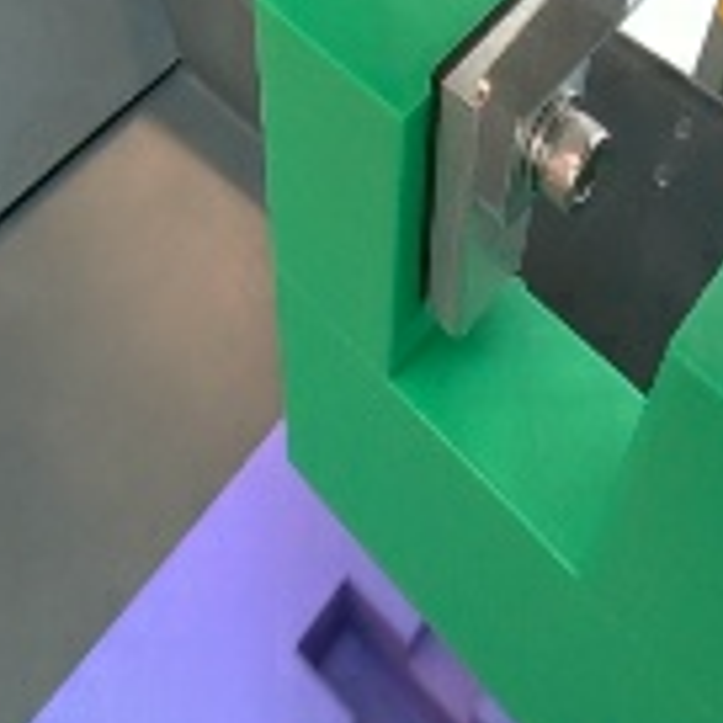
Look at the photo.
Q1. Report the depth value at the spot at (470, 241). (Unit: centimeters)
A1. 13.2 centimeters

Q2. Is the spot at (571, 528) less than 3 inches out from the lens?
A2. nope

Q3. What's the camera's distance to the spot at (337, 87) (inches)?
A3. 4.9 inches

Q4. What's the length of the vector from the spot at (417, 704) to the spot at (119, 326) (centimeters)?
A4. 23.6 centimeters

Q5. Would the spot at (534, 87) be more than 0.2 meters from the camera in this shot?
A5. nope

